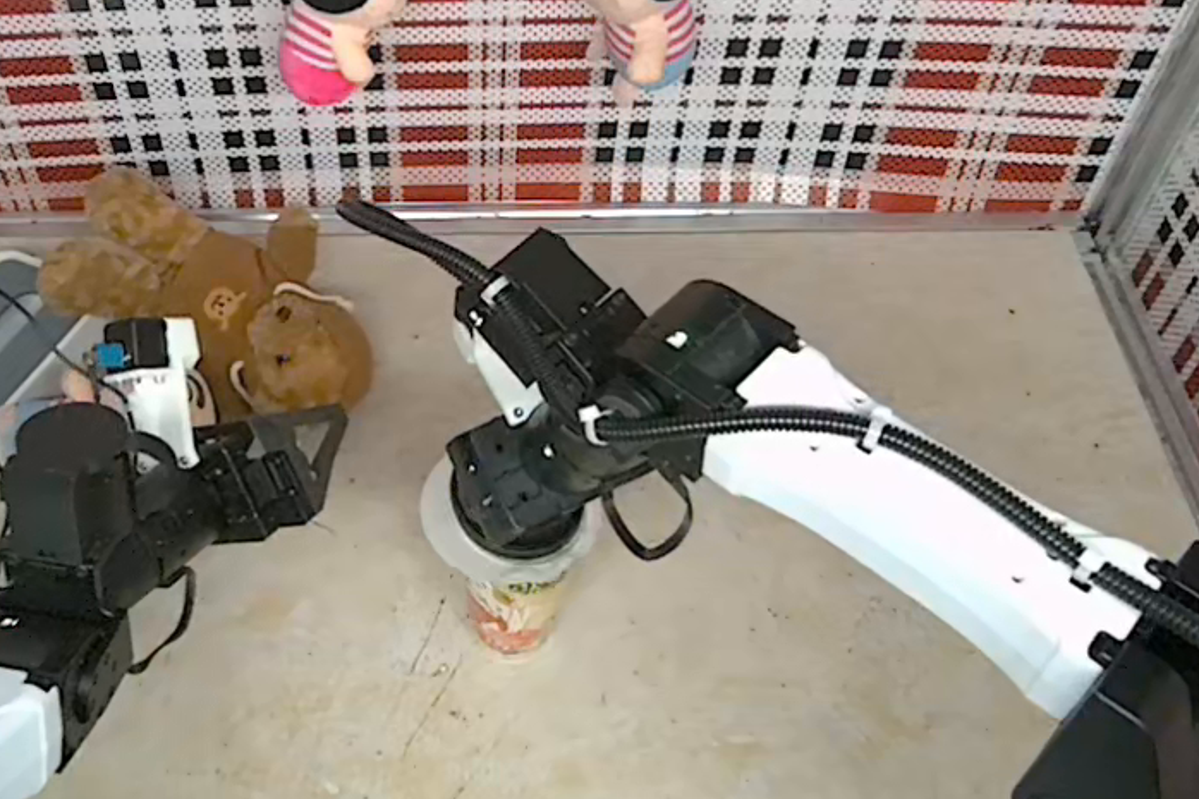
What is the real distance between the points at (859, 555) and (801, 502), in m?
0.033
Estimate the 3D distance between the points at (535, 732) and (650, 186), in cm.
59.6
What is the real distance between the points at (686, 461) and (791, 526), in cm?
5.4
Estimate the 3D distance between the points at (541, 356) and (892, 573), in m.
0.188
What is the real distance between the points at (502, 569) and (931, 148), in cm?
69.5
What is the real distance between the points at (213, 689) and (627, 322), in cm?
48.5
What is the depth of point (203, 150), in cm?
123.9
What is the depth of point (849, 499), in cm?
52.4
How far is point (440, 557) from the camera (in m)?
0.806
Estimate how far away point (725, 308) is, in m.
0.586
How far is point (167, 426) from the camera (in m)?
0.749
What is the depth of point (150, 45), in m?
1.135
